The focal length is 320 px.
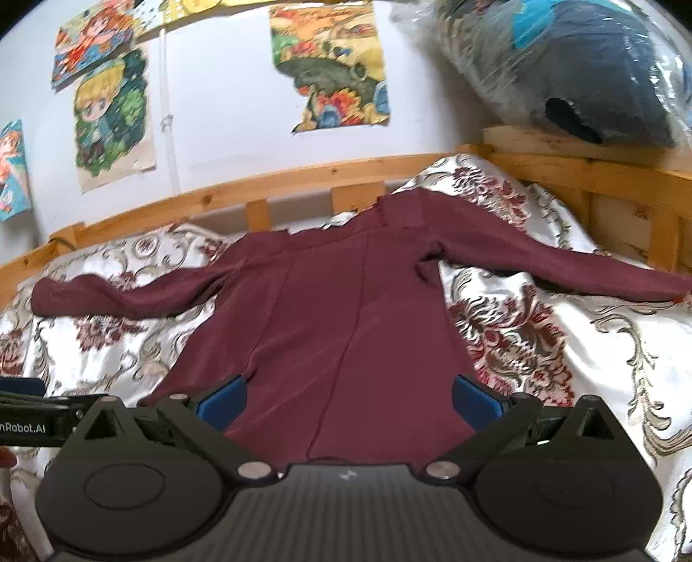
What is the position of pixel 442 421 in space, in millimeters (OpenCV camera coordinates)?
(77, 102, 250)

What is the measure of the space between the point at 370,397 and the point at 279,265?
30.6 cm

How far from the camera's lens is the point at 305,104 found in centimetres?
64.9

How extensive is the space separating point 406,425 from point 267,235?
1.652 feet

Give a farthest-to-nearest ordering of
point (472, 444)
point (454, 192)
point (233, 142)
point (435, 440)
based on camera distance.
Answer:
point (233, 142) > point (454, 192) > point (435, 440) > point (472, 444)

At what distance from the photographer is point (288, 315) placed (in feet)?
1.40

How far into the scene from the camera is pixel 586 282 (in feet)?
1.02

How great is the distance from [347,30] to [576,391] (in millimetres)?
843

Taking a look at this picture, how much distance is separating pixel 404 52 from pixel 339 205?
1.466 feet

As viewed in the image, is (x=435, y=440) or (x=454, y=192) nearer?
(x=435, y=440)

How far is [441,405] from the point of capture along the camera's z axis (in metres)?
0.26

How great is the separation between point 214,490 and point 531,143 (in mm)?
706

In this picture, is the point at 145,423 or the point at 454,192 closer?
the point at 145,423

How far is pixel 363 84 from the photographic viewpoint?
25.36 inches

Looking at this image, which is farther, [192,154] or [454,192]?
[192,154]

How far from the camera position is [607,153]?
324mm

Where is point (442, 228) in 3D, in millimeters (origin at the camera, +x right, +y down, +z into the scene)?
(142, -111, 473)

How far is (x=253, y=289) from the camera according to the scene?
18.86 inches

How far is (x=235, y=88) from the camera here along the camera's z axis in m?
0.60

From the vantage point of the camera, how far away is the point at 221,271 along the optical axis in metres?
0.54

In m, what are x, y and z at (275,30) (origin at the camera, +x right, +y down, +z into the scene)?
(-0.179, -0.653, 0.552)

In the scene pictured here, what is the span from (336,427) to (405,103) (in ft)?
2.43

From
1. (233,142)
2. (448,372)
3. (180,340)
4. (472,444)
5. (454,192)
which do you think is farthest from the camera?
(233,142)
